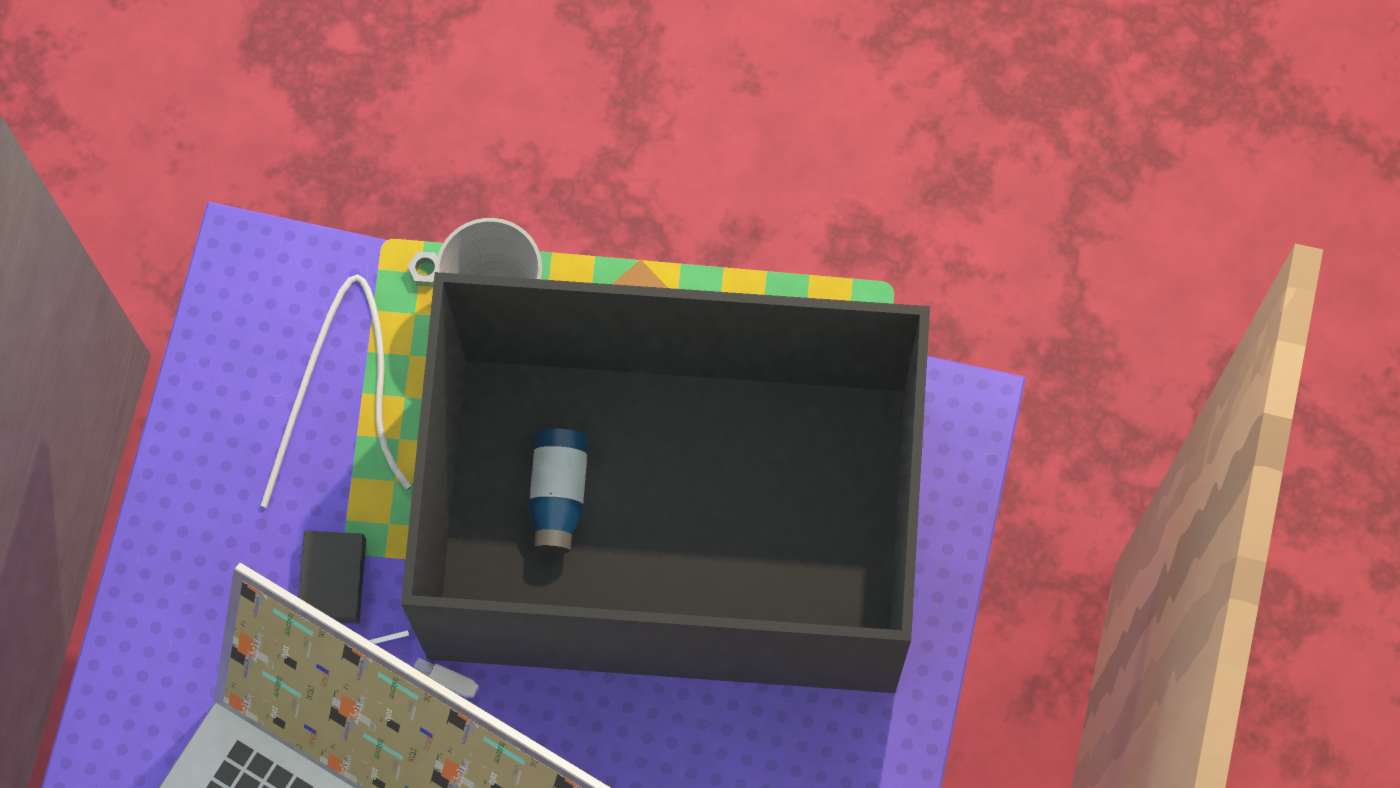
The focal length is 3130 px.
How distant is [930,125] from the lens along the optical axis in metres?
3.319

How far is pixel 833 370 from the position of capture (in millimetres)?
2548

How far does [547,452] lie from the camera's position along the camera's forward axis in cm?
253.8

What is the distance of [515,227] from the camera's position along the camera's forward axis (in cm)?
254.0

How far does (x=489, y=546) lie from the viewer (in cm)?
256.0

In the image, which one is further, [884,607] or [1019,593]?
[1019,593]

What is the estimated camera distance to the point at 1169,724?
7.643 feet

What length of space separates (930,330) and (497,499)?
0.813m

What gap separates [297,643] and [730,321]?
1.365 feet

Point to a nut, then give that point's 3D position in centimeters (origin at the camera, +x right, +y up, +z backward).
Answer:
[419,261], at (-23.5, 11.1, -262.0)

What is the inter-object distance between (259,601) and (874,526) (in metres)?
0.516

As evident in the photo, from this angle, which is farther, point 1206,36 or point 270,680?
point 1206,36

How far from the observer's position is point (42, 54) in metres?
3.347

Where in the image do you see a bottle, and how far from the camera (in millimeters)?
(557, 487), 2528 millimeters

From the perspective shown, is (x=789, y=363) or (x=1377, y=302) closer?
(x=789, y=363)

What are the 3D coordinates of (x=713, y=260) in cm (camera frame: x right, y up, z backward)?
(1.4, 14.0, -328.0)

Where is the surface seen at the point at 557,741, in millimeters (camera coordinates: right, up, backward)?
(-115, -280, -2519)

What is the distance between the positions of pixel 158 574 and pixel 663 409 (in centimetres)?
43.5

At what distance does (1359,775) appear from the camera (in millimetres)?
3130
